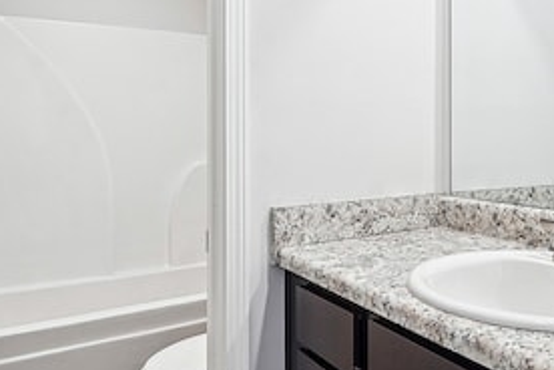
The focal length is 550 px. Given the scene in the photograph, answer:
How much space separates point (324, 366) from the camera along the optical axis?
4.09 ft

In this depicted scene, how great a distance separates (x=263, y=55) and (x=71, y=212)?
6.64 ft

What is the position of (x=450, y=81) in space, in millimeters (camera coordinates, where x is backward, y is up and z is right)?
(-1586, 315, 531)

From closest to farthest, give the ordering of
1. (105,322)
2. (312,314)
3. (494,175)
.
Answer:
1. (312,314)
2. (494,175)
3. (105,322)

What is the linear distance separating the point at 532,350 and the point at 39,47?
9.25ft

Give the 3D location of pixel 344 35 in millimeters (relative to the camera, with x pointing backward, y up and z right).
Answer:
(-1444, 405, 188)

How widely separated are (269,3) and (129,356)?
182 cm

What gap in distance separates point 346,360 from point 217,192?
0.49 meters

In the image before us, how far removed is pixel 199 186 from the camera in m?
3.32

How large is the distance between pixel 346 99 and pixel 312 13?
0.24 metres

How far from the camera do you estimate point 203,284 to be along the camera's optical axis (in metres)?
3.30

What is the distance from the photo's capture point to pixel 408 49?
154cm

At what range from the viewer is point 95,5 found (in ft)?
10.0

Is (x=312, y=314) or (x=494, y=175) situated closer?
(x=312, y=314)

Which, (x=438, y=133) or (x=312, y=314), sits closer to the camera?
(x=312, y=314)

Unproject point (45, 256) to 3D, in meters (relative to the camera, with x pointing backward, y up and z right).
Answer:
(-3.02, -0.33, -1.11)

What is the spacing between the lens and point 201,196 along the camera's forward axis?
10.9 feet

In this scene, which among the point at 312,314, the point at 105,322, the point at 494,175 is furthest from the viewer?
the point at 105,322

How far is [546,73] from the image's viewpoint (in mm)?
1389

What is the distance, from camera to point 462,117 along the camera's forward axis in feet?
5.16

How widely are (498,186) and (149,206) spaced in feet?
7.12

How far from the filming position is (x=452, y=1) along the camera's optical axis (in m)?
1.56

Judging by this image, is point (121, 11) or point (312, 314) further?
point (121, 11)
